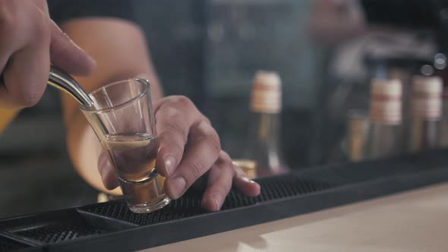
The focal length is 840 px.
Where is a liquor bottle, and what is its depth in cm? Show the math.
Location: (265, 126)
Opposite edges: (263, 176), (266, 71)
Apparent size = sqrt((266 - 263)^2 + (176 - 71)^2) = 105 px
True size ≈ 12.0 cm
Distance from the camera = focal length * true size / apparent size = 840 * 12.0 / 105 = 96.0 cm
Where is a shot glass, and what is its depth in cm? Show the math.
Location: (130, 140)
Opposite edges: (113, 83), (149, 211)
Apparent size = sqrt((149 - 113)^2 + (211 - 83)^2) = 133 px
True size ≈ 9.9 cm
Distance from the camera = focal length * true size / apparent size = 840 * 9.9 / 133 = 62.5 cm
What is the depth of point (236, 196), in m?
0.701
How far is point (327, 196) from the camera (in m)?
0.730
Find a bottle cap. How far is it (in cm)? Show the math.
Location: (386, 101)
Opposite edges: (384, 80), (388, 124)
Apparent size = sqrt((388 - 384)^2 + (124 - 80)^2) = 44 px
True size ≈ 4.8 cm
Distance from the camera = focal length * true size / apparent size = 840 * 4.8 / 44 = 91.6 cm
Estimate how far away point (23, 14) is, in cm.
56.5
